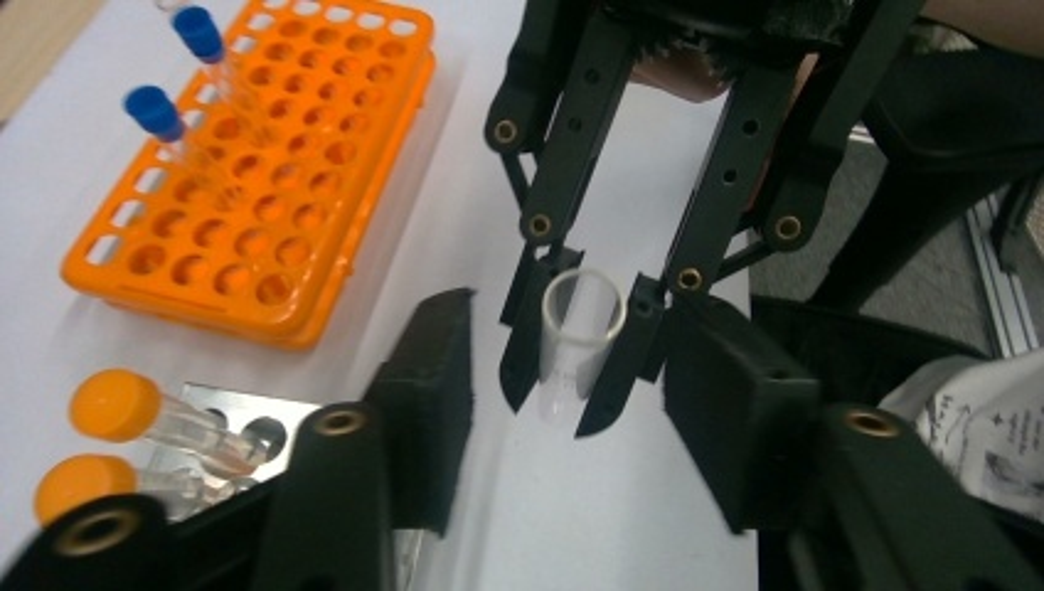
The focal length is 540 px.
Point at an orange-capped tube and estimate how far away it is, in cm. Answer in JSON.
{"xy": [121, 412], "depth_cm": 15.7}
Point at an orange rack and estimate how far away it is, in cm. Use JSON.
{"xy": [237, 269], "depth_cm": 26.9}
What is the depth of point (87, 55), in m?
0.384
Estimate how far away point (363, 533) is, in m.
0.054
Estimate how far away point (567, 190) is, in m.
0.128
